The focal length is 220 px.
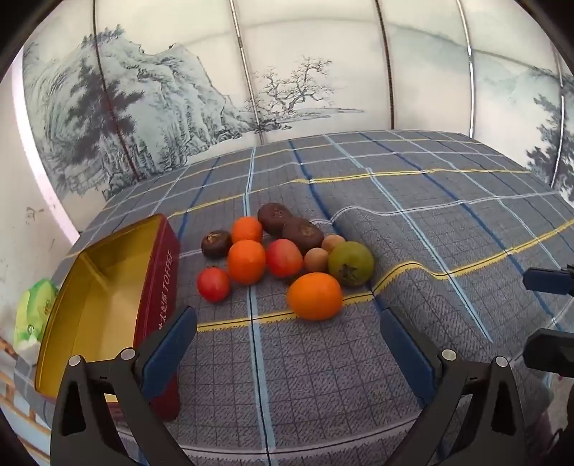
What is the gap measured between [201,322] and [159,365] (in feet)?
0.398

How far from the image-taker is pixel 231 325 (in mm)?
174

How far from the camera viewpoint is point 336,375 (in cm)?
12.8

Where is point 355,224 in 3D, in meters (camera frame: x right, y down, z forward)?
(0.069, -0.018, 0.216)

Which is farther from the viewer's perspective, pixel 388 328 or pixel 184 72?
pixel 184 72

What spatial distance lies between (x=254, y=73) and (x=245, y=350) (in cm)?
75.7

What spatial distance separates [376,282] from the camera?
0.172 metres

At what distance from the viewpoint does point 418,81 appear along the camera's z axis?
567 mm

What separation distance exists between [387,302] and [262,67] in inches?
29.42

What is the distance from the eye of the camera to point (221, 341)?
0.162 metres

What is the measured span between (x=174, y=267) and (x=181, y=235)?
8.4 cm

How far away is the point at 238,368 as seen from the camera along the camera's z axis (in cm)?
14.2

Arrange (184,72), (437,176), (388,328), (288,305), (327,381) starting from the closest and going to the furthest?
(388,328), (327,381), (288,305), (437,176), (184,72)

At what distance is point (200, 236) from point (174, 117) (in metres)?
0.575

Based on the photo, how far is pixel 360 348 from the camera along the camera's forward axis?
139 mm

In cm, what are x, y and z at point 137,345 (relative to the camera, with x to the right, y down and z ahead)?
(-9.9, 6.8, 10.9)

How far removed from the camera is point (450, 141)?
48.3 centimetres

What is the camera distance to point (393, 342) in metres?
0.085

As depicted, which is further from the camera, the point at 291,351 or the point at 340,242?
the point at 340,242

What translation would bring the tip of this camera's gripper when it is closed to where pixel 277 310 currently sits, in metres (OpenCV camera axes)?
(-0.009, 0.023, 0.048)

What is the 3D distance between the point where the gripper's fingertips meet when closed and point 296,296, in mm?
28

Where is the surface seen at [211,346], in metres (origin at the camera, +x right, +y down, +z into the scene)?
(-0.063, 0.086, 0.159)

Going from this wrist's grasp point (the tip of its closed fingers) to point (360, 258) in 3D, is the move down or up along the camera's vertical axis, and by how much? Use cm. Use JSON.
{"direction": "up", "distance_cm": 2.2}

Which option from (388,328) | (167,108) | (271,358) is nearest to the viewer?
(388,328)

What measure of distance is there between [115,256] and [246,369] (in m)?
0.269

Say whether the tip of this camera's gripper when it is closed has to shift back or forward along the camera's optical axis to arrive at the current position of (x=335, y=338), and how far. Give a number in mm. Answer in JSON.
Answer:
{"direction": "forward", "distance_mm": 19}
